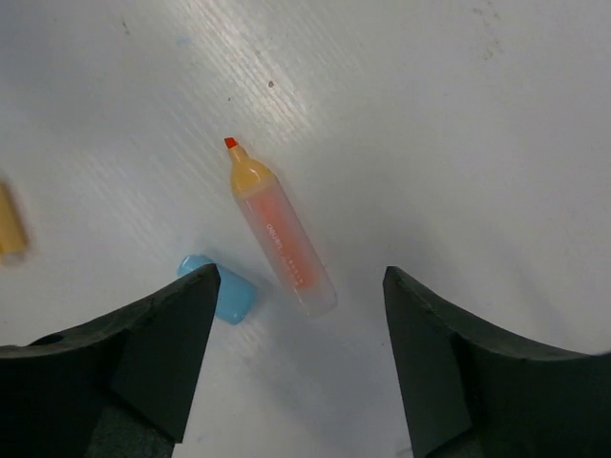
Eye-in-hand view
How much left-right adjustment before the fingers are lined up with the orange highlighter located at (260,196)? Answer in a sentence.
The side-to-side move that centers the gripper on the orange highlighter is 0.022 meters left.
Given the gripper's current pointing direction, how far ahead of the fingertips is the orange highlighter? Answer in a sentence.
The axial distance from the jaws to the orange highlighter is 0.055 meters.
How much left-right adjustment before the fingers are lined up with the rounded light-blue eraser? Answer in a sentence.
To be in line with the rounded light-blue eraser, the fingertips should slide 0.035 meters left.
How far must the jaws travel forward to reach the level of the rounded light-blue eraser? Answer in a sentence.
The approach depth from the fingertips to the rounded light-blue eraser is about 0.015 meters.
